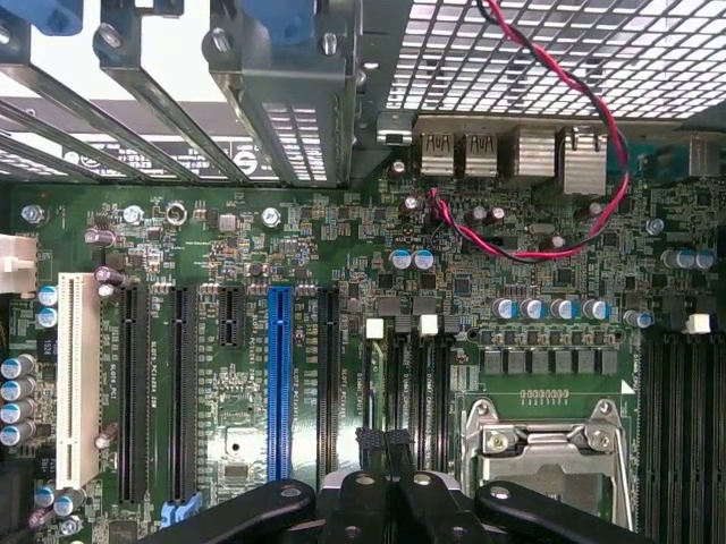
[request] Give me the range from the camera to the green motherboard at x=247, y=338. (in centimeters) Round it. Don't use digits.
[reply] Nineteen centimetres
